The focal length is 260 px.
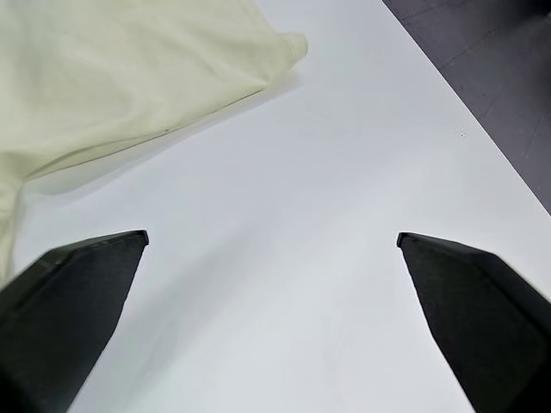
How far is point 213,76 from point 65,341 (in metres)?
0.203

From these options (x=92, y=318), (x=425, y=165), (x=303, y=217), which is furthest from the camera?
(x=425, y=165)

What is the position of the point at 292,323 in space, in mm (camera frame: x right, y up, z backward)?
(11, -69, -173)

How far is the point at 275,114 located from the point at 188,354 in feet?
0.608

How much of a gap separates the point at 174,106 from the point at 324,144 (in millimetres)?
125

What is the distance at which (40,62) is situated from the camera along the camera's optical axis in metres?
0.156

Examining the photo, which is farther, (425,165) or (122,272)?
(425,165)

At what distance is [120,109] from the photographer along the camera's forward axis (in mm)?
168

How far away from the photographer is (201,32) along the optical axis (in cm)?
21.3

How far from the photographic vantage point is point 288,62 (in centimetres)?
24.3

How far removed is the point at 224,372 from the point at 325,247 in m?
0.107

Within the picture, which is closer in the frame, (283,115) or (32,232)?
(32,232)

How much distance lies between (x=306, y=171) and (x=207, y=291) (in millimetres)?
121

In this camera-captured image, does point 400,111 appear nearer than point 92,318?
No

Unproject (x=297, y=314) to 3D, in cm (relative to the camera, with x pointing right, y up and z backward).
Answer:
(1.5, -6.4, -17.6)

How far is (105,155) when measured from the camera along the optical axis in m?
0.158

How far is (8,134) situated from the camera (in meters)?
0.139

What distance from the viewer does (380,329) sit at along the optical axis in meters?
0.198

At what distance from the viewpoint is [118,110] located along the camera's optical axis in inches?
6.58

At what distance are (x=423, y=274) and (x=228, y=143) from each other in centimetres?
15.6

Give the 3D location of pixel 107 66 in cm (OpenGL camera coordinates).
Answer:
(-11.0, 10.0, -17.1)

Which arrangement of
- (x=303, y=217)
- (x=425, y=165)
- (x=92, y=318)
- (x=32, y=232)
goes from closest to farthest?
(x=92, y=318)
(x=32, y=232)
(x=303, y=217)
(x=425, y=165)

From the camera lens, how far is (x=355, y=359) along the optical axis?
183mm
